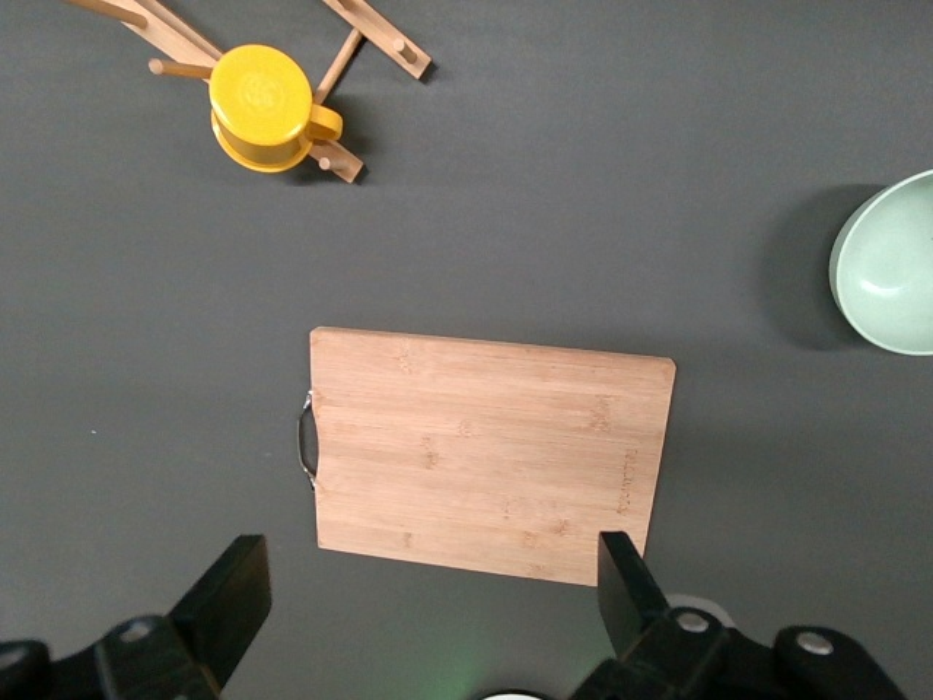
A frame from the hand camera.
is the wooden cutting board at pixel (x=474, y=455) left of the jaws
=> no
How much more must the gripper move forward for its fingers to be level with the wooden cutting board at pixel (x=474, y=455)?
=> 36.8 centimeters
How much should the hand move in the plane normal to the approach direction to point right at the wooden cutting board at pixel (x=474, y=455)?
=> right by 1.3 centimeters; down by 6.5 centimeters
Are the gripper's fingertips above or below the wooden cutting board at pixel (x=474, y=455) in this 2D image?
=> below
